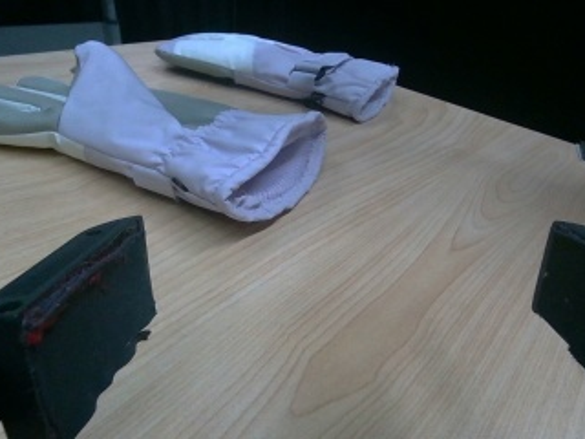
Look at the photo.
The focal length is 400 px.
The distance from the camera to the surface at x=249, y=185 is 8.2 inches.
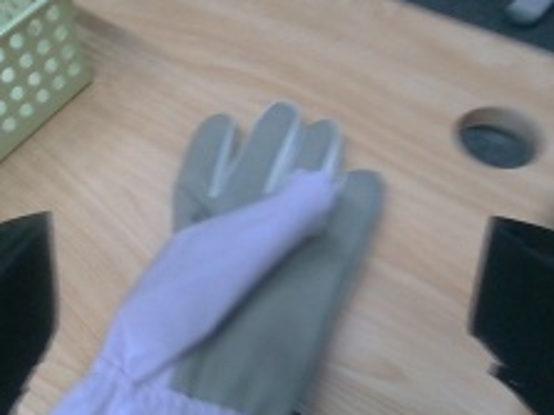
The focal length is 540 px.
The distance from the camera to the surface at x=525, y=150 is 13.6 inches.
